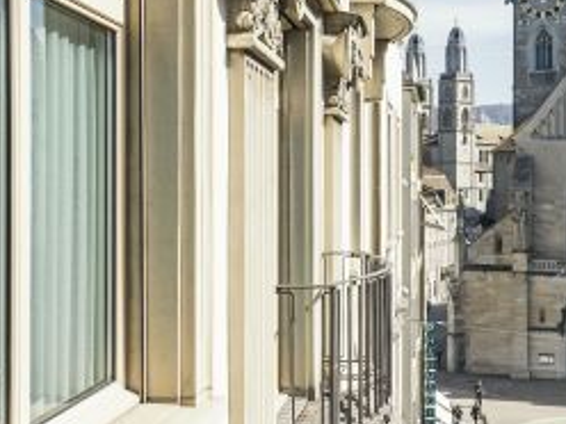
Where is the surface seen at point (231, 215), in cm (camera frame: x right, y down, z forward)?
(-19, 1, 448)

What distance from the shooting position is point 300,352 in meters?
7.44

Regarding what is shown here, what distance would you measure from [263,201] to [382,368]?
2541 millimetres

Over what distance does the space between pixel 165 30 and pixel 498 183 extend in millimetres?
63673

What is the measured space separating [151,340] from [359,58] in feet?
19.4

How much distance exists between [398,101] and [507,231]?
45.3m

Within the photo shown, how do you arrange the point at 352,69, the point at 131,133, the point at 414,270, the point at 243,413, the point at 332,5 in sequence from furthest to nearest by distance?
the point at 414,270 → the point at 352,69 → the point at 332,5 → the point at 243,413 → the point at 131,133

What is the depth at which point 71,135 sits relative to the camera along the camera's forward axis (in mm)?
3504

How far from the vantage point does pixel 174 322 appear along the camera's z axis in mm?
3927

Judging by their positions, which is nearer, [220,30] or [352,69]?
[220,30]

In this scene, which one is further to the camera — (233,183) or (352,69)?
(352,69)

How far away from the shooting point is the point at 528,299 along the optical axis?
207ft

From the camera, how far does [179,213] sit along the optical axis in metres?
3.87

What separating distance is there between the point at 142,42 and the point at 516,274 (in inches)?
2389

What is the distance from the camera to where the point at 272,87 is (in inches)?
202

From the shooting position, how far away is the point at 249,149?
15.0 feet

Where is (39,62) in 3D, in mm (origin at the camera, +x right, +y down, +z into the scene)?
(-651, -403, 3216)

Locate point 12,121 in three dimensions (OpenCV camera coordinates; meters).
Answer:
(-0.67, -0.23, 2.99)

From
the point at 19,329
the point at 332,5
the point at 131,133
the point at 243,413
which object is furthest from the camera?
the point at 332,5

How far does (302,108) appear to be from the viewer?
6690 mm

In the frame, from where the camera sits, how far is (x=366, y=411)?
272 inches

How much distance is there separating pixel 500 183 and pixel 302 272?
198 feet

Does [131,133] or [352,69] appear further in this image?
[352,69]
